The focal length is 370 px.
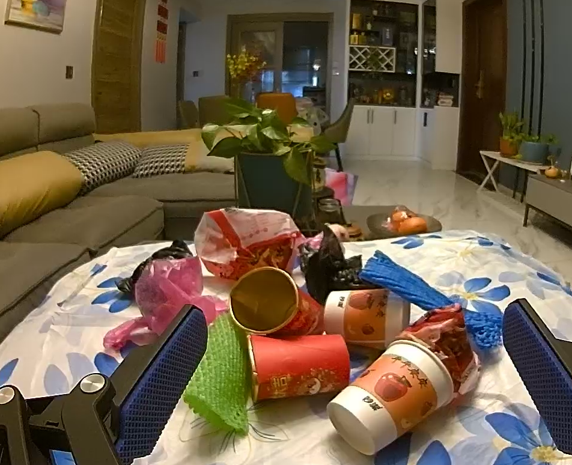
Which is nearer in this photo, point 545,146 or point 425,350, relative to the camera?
point 425,350

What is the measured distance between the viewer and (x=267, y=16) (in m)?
4.591

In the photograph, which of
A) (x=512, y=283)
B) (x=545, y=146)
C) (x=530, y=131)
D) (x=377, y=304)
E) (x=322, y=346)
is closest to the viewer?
(x=322, y=346)

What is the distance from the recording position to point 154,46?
11.410 ft

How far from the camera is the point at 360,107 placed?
15.948 feet

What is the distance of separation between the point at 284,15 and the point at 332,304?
17.117 ft

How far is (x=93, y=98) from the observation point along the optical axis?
100.50 inches

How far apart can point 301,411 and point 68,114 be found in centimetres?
235.2

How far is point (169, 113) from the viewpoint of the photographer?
4168mm

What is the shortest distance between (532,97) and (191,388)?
3362mm

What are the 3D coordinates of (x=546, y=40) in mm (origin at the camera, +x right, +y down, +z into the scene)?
(2069, -1579, 2128)

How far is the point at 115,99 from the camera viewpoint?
2921mm

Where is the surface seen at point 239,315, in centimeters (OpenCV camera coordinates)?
(-4.7, 8.1, 35.3)

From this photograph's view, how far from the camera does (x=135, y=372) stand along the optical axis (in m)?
0.085

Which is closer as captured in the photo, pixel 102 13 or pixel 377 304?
pixel 377 304

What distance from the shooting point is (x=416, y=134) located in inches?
189.45

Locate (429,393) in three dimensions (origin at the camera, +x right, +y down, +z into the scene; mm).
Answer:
(104, 125, 244)

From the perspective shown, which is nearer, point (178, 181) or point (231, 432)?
point (231, 432)

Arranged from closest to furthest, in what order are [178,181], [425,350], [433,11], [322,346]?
[425,350] → [322,346] → [178,181] → [433,11]

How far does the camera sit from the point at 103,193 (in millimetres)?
1743

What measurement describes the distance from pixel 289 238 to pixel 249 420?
0.249 metres

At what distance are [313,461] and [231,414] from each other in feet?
0.247

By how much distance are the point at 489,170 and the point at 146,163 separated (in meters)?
2.983
